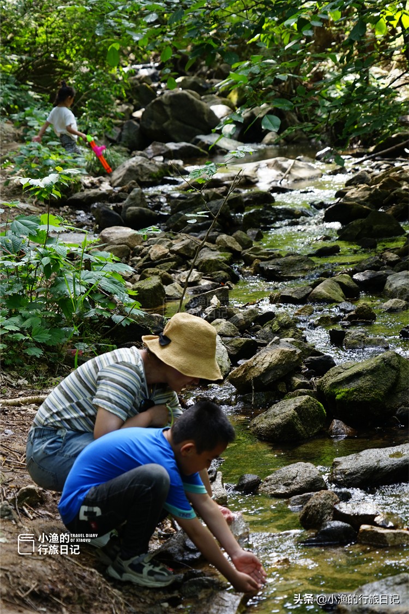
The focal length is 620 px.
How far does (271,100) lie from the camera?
5473mm

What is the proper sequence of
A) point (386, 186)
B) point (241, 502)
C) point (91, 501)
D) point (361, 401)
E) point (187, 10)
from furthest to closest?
point (386, 186)
point (187, 10)
point (361, 401)
point (241, 502)
point (91, 501)

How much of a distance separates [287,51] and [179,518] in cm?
463

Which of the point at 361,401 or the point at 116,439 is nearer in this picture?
the point at 116,439

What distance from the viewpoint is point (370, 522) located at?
2.70 metres

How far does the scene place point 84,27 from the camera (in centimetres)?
1530

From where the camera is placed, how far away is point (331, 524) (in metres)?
2.68

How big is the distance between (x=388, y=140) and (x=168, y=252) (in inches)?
324

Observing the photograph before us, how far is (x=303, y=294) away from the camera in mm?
7023

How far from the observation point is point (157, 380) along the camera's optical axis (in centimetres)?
257

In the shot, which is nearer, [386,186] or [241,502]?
[241,502]

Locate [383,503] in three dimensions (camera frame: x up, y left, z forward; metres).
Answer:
(-0.95, -0.87, 2.99)

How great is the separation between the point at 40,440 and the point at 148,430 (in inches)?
20.3

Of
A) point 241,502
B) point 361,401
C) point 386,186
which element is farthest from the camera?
point 386,186

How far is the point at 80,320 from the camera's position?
16.1ft

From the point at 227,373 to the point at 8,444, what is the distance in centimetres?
222

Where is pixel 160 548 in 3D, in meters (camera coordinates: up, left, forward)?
(-1.00, 0.18, 2.56)

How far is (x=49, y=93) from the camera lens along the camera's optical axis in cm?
1656

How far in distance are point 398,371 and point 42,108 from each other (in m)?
11.7

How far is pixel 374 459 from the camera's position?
3264 millimetres

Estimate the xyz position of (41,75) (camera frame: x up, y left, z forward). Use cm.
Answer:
(628, 443, 1669)

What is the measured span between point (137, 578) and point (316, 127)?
223 inches

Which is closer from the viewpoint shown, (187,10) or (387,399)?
(387,399)
